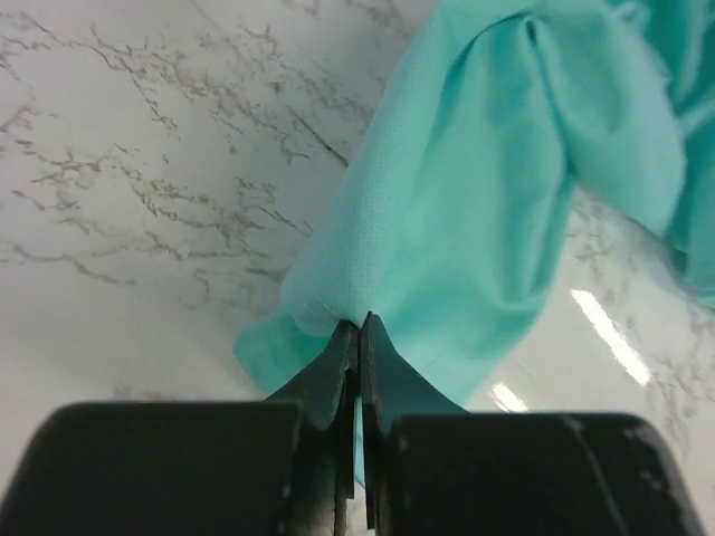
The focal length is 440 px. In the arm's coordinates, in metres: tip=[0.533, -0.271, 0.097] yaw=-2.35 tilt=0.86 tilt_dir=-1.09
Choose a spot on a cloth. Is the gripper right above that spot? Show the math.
Cloth: at (515, 99)
Spot straight below the gripper: (308, 295)
Error right in the image: about 0.112 m
Error up in the image: about 0.105 m
Image right, in the arm's axes = (cos(yaw), sin(yaw)) = (cos(-2.35), sin(-2.35)) = (-0.703, -0.711)
Image up, in the arm's axes = (-sin(yaw), cos(yaw)) = (0.711, -0.703)
Move = error right * image right + error up * image up = 0.112 * (-0.703, -0.711) + 0.105 * (0.711, -0.703) = (-0.004, -0.153) m
Target = tip + move = (0.533, -0.271) + (-0.004, -0.153) = (0.529, -0.424) m
Distance to move = sqrt((-0.004)^2 + (-0.153)^2) = 0.153 m
Lined up (within 0.02 m)? 0.153 >= 0.02, so no
